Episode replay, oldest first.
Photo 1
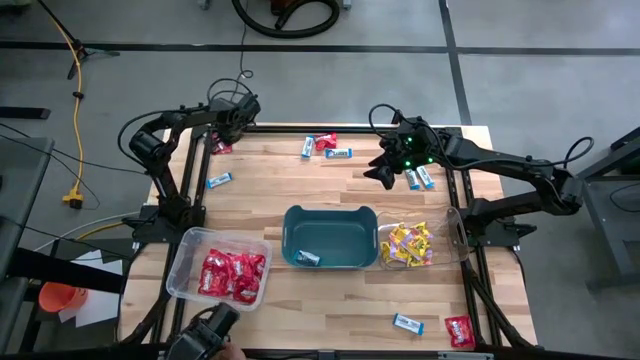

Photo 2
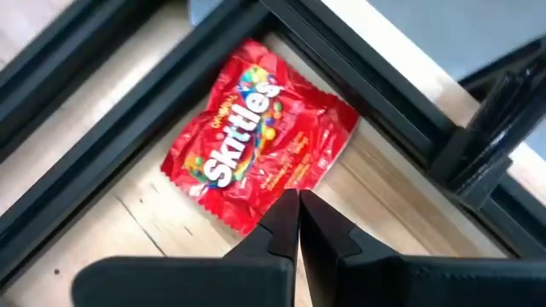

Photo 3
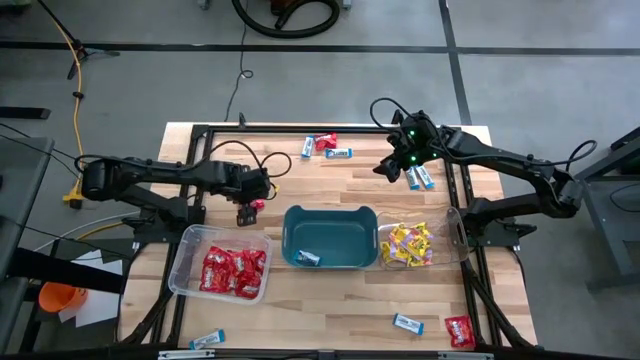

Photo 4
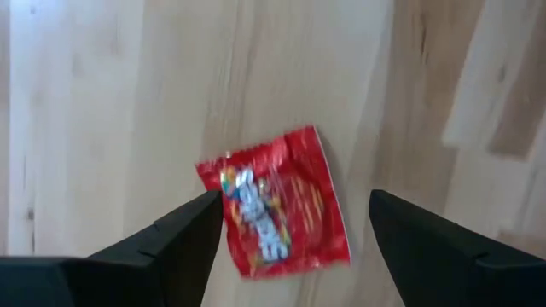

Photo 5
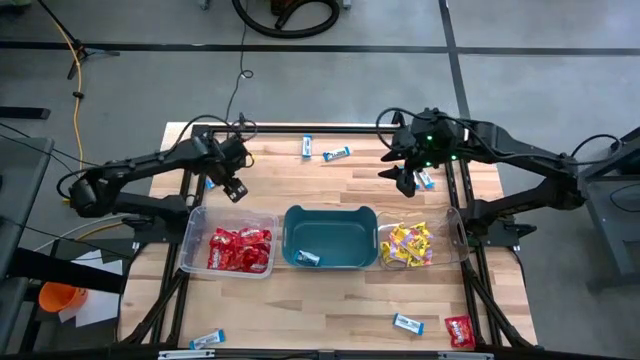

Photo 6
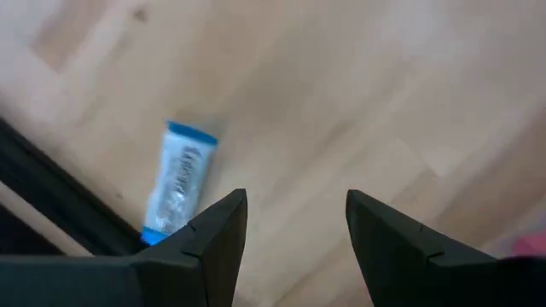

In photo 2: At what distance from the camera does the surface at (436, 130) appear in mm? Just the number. 118
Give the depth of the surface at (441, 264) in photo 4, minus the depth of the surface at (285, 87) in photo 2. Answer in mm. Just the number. -65
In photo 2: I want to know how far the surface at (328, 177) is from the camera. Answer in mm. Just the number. 139
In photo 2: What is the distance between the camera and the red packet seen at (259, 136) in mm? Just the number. 133
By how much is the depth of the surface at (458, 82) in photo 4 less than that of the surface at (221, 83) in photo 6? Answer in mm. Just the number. 28
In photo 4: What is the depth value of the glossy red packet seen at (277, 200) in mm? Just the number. 158
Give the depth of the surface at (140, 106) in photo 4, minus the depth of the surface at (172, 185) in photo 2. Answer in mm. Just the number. 23
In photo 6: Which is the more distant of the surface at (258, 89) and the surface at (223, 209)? surface at (258, 89)
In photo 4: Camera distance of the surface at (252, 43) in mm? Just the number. 152
